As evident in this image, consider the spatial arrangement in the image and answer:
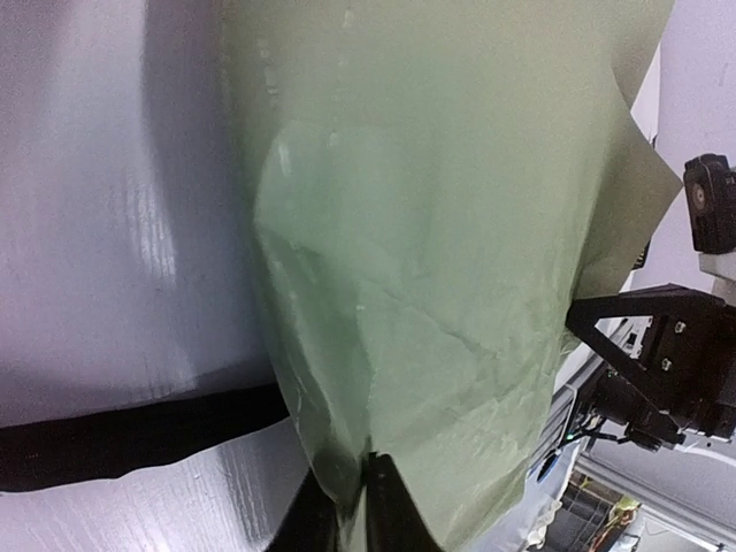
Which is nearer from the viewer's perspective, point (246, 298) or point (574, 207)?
point (246, 298)

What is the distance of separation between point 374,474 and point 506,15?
16.3 centimetres

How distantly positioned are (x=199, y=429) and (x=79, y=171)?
0.079 m

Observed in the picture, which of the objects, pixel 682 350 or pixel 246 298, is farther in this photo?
pixel 682 350

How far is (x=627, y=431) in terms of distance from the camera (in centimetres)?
40.1

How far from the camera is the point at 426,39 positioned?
10.8 cm

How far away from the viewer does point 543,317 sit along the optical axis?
18.1 centimetres

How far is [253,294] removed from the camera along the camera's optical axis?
0.362 feet

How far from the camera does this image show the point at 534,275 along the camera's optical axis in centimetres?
16.9

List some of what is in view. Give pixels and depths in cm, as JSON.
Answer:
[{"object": "paper", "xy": [437, 230], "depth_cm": 13.3}]

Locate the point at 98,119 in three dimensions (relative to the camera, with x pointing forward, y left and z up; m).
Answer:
(0.070, 0.059, 0.034)

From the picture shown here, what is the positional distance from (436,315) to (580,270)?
0.338 ft

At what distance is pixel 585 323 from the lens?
0.182m

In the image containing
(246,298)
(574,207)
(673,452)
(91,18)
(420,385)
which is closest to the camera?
(91,18)

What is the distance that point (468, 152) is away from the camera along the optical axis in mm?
133

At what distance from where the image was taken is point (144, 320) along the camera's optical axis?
0.091m

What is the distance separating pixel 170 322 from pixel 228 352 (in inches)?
0.82

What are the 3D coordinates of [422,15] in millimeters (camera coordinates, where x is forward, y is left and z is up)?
(105, -20, 80)
